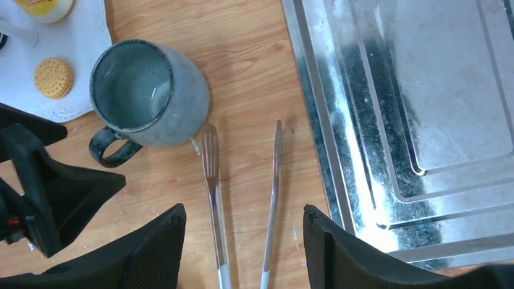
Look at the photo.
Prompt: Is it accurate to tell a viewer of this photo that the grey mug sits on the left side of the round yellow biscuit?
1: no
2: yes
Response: 1

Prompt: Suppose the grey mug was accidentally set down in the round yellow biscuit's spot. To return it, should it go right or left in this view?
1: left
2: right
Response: 2

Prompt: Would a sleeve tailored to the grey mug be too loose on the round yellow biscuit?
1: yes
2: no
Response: 1

